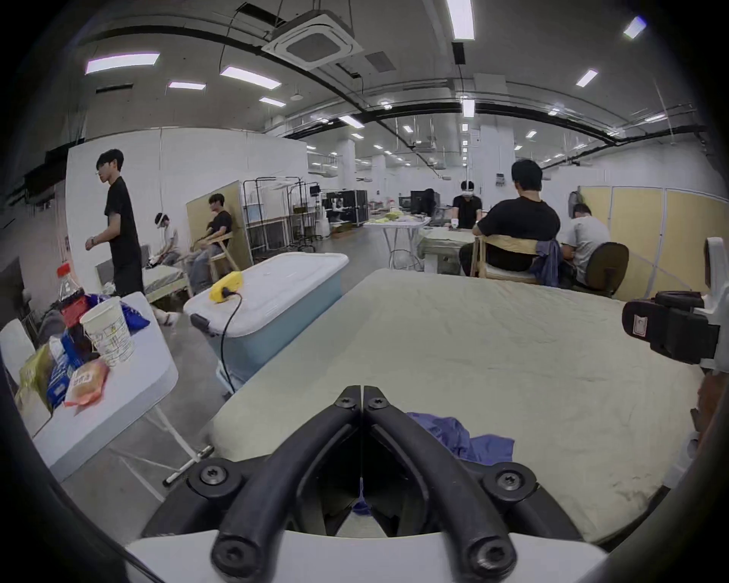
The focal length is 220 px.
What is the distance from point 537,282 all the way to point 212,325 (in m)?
1.692

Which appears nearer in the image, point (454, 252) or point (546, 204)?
point (546, 204)

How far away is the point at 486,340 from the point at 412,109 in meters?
6.593

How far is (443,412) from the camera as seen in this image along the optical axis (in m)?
0.397

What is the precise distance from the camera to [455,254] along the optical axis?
6.569 feet

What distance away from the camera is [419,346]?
601 mm

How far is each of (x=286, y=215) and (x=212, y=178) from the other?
1859mm

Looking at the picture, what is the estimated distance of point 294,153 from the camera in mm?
5229

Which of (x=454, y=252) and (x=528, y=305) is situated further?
(x=454, y=252)

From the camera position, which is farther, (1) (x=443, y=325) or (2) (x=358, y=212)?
(2) (x=358, y=212)

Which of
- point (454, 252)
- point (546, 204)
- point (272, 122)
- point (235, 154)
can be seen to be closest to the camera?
point (546, 204)

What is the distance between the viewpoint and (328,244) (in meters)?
4.637

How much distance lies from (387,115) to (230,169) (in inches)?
177.92

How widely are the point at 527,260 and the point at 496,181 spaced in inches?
208.33

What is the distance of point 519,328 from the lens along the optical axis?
2.052ft

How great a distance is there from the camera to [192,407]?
3.295 ft

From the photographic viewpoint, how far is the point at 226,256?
8.014 feet

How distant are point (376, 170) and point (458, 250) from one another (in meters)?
5.867

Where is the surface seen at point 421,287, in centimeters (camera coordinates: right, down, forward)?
(26.3, -2.3, 97.7)

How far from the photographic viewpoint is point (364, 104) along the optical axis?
4.899 metres

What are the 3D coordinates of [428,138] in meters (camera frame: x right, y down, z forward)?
(2.204, -5.313, 6.010)

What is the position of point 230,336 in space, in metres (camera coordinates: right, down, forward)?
(-0.321, 0.103, 0.445)

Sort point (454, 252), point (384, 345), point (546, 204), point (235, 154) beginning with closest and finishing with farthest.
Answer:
point (384, 345)
point (546, 204)
point (454, 252)
point (235, 154)
